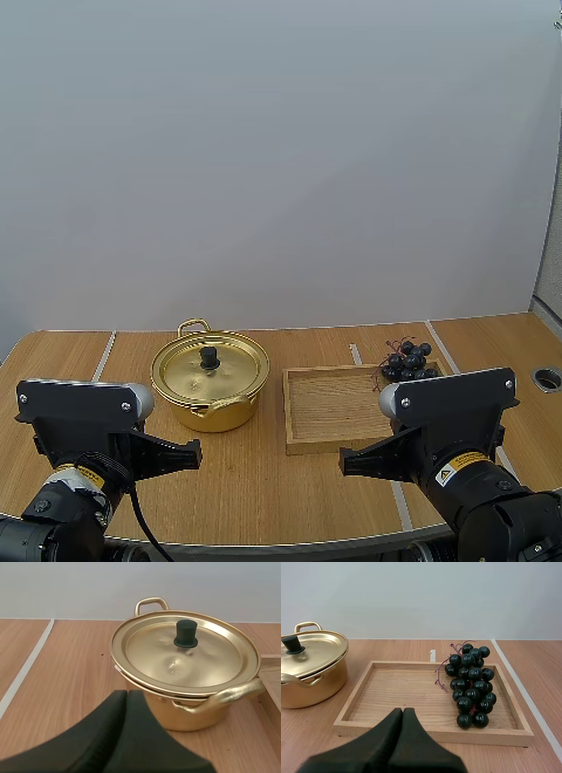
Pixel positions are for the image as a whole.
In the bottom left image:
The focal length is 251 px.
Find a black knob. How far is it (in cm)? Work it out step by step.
Position in the image: (186, 632)
Endpoints: (185, 647), (187, 619)
Size in pixels = sqrt((187 - 185)^2 + (647 - 619)^2) = 28 px
True size ≈ 3.2 cm
Distance from the camera = focal length * true size / size in pixels = 251 * 3.2 / 28 = 28.7 cm
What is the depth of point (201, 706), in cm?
22.1
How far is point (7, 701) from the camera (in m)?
0.302
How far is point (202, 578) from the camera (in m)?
0.459
